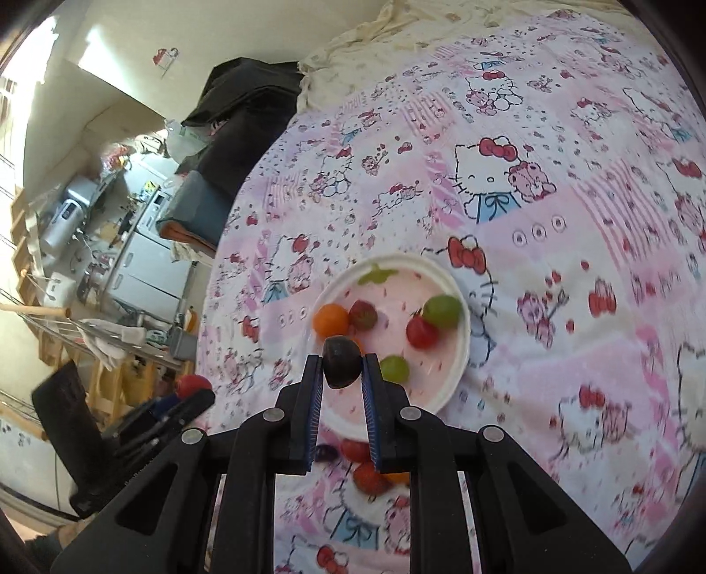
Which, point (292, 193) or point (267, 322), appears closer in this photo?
point (267, 322)

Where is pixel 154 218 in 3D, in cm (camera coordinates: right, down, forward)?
(-193.3, -77.1, 224.4)

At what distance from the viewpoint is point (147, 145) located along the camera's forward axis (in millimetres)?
2078

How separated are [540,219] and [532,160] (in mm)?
84

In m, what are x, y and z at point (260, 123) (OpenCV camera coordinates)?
(-0.311, -0.650, 0.863)

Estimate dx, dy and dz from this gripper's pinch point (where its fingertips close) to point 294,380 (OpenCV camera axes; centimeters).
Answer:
(-6.1, 7.4, 20.1)

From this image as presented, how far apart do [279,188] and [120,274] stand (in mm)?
2292

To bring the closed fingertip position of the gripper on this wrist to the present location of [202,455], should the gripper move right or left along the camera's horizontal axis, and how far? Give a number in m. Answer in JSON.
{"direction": "left", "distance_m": 0.040}

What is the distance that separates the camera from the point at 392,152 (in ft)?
1.281

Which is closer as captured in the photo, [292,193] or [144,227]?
[292,193]

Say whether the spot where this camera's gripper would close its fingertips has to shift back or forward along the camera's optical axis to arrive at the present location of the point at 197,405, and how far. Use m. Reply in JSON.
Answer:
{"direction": "forward", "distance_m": 0.056}

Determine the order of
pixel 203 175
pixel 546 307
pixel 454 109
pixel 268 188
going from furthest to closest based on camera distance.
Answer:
1. pixel 203 175
2. pixel 268 188
3. pixel 454 109
4. pixel 546 307

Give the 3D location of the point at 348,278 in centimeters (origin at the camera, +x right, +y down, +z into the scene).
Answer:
(0.8, -1.8, 32.7)

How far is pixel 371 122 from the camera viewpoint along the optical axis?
0.464 m

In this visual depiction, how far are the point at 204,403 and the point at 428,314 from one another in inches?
8.11

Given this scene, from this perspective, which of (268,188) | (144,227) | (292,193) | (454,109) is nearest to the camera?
(454,109)

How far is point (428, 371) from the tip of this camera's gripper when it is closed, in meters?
0.143

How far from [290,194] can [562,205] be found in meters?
0.457

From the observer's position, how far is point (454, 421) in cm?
20.0

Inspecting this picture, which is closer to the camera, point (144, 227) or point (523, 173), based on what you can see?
point (523, 173)

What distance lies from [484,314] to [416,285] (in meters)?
0.083

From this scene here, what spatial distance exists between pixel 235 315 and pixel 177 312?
2349 millimetres

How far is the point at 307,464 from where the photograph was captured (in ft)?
0.215

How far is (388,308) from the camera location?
0.300 m

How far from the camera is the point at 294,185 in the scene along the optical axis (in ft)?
1.680

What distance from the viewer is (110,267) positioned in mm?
1815

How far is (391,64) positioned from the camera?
59.2 cm
